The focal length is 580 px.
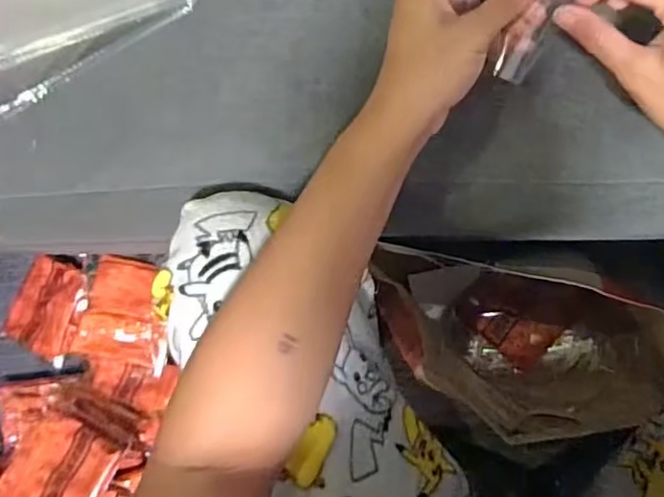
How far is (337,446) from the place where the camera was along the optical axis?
0.390 metres

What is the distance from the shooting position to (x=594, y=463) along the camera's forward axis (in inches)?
19.97

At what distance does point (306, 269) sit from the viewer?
0.311m

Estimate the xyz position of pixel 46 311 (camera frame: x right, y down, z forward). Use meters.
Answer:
(-0.368, 0.078, 0.905)

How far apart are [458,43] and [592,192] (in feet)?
0.463

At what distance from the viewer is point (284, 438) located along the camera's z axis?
32.9 cm

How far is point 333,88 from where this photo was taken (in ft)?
1.317

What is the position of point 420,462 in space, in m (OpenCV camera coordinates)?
(0.069, 0.153, 0.438)

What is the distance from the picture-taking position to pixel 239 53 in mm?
419

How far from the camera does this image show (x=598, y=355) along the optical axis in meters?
0.630

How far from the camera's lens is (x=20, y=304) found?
923 millimetres

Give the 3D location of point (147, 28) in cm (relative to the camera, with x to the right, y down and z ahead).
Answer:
(-12.5, -15.9, 43.6)

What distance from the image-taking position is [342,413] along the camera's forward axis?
1.268ft

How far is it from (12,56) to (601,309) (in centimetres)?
60.3

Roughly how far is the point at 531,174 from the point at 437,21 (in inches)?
4.93

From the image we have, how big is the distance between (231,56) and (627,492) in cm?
42.2

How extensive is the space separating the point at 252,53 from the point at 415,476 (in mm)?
319

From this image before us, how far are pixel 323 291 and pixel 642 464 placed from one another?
0.946ft
